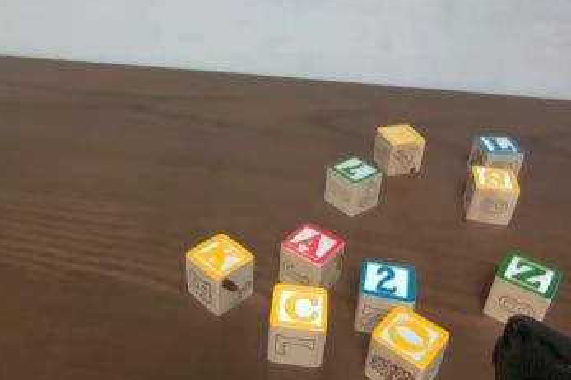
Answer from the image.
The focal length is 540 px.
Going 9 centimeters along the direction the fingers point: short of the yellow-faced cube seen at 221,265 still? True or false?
true

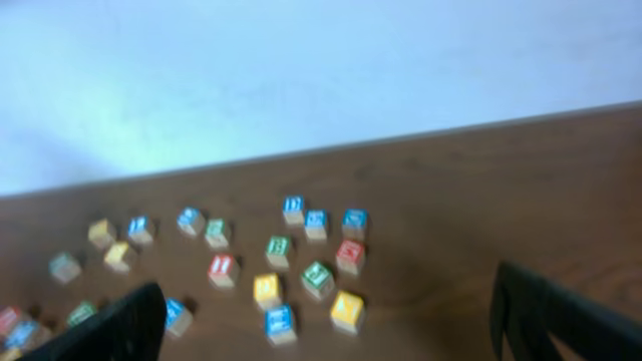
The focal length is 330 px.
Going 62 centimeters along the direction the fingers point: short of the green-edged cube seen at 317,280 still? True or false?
false

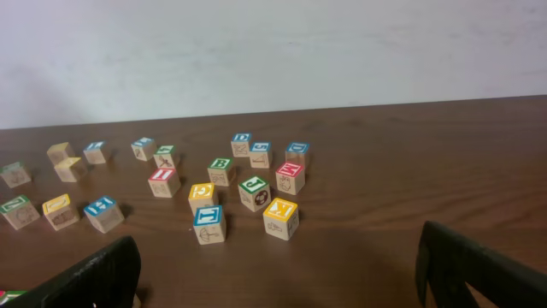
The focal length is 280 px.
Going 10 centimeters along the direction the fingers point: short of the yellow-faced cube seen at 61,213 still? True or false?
true

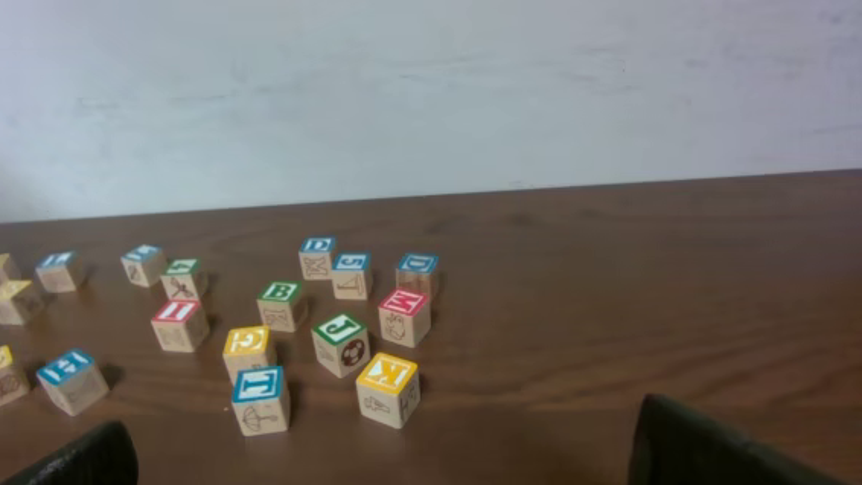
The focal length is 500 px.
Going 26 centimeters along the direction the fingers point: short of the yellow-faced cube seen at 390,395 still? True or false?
false

